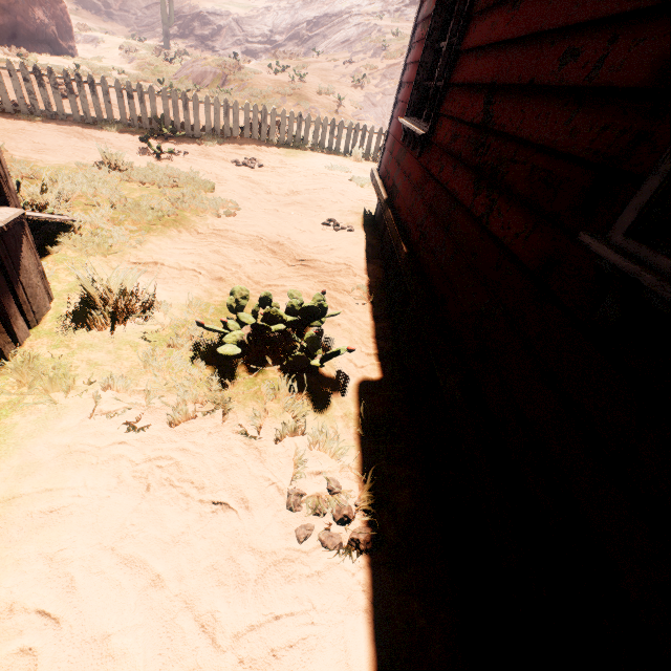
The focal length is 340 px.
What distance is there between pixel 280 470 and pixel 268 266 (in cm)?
286

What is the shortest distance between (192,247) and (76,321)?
177 centimetres

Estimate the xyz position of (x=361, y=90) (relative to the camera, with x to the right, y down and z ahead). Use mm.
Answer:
(1292, -12313, 16875)

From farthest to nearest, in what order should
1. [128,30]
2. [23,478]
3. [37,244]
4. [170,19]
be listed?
[128,30], [170,19], [37,244], [23,478]

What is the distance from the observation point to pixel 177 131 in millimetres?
8945

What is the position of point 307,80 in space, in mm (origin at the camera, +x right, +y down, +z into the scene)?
(-1407, -12924, 16984)

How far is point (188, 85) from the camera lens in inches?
594

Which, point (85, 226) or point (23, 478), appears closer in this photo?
point (23, 478)

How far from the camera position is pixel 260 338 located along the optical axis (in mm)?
2961

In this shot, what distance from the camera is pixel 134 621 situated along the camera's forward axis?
4.85ft

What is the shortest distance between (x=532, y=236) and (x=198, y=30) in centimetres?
4652

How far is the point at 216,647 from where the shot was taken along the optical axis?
1.47 m

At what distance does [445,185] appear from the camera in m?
2.56

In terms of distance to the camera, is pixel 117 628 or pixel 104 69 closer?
pixel 117 628

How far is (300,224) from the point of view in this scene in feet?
18.5

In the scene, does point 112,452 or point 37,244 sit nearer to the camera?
point 112,452

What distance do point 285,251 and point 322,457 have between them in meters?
3.28

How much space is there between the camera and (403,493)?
2.21m

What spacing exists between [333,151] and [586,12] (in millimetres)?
10023

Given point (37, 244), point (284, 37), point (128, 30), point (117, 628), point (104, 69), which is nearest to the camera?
point (117, 628)

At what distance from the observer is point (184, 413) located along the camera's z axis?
233 centimetres

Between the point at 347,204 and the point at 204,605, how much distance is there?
6.09 metres

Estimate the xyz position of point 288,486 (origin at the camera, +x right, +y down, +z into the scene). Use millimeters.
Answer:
(-291, 944, 2090)
